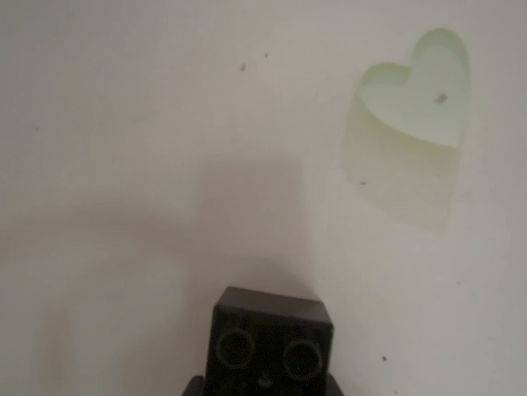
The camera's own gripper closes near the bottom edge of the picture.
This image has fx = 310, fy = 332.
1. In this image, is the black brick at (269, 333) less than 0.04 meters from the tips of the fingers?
Yes.
